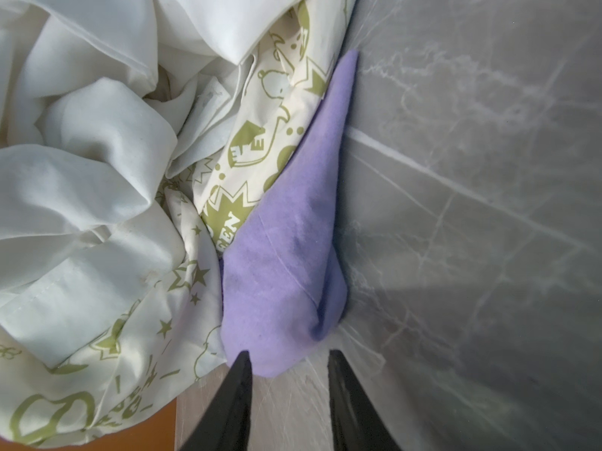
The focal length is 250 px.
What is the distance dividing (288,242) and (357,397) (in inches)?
2.45

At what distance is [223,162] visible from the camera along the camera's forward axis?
0.15 meters

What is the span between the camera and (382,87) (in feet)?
0.38

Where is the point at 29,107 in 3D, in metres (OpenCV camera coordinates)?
(-0.129, -0.052, 0.113)

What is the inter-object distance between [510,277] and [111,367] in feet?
0.55

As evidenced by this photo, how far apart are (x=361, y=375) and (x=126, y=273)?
13.1 centimetres

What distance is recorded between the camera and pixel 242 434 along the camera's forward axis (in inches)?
3.12

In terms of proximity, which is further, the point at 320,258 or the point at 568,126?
the point at 320,258

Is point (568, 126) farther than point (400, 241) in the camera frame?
No

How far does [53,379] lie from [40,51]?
5.61 inches

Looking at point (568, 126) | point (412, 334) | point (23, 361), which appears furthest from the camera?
point (23, 361)

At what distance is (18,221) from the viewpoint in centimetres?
10.6

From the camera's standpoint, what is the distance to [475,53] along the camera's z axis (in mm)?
85

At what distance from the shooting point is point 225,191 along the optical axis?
0.15 metres

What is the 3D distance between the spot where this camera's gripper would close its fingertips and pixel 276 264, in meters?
0.04

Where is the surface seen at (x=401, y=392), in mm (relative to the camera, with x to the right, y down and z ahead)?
(37, 58, 98)

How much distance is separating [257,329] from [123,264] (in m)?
0.09

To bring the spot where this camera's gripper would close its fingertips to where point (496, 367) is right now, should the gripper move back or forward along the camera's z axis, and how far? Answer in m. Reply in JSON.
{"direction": "back", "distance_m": 0.021}

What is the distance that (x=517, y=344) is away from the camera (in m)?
0.07

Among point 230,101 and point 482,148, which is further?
point 230,101

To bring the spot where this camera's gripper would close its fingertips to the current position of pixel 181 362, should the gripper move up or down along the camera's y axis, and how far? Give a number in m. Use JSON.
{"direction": "down", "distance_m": 0.027}

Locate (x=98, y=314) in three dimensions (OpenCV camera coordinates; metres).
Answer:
(-0.104, 0.043, 0.127)

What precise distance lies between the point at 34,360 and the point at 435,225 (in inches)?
7.47

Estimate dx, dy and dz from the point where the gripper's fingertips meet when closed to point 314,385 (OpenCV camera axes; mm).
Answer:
(12, 32, 42)

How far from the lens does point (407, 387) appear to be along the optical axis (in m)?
0.10

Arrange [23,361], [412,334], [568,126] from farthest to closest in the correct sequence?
[23,361] → [412,334] → [568,126]

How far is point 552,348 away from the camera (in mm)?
66
